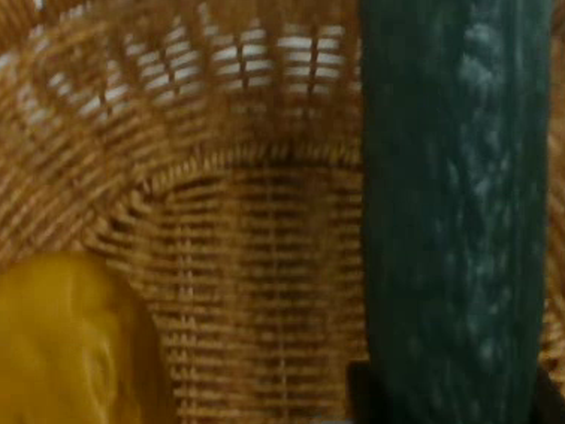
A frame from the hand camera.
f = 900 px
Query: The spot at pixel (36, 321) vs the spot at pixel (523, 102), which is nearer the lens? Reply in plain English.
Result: The spot at pixel (523, 102) is closest.
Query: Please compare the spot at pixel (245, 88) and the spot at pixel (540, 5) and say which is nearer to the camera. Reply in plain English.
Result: The nearer one is the spot at pixel (540, 5).
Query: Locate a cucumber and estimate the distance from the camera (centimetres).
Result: (456, 193), 13.5 cm
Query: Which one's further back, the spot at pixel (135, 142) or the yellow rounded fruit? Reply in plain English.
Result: The spot at pixel (135, 142) is deeper.
